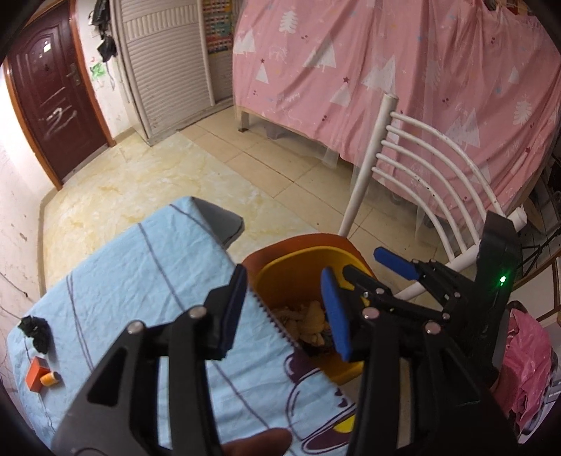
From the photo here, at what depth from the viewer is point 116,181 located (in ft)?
4.59

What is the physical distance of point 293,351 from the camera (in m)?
0.18

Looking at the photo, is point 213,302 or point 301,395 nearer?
point 213,302

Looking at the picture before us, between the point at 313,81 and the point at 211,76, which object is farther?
the point at 211,76

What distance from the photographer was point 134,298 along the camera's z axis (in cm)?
19.8

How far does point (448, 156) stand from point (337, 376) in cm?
110.7

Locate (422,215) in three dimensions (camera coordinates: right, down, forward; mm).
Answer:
(753, -30, 1006)

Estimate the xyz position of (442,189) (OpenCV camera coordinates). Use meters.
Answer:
(0.806, -0.162, 0.878)

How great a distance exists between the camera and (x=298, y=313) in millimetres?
463

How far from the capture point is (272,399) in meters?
0.15

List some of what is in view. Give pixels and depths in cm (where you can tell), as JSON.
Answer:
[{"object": "blue tablecloth", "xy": [133, 267], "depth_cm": 22.1}, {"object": "black crumpled scrap", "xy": [35, 332]}, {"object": "little orange spool", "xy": [50, 379]}]

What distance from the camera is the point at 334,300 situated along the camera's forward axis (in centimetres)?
9.0

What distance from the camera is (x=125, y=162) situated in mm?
1545

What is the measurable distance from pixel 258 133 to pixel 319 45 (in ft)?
3.20

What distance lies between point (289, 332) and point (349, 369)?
215 millimetres

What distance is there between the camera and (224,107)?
2.04 meters

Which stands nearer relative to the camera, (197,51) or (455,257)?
(455,257)

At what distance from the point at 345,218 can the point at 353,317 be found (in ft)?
1.84
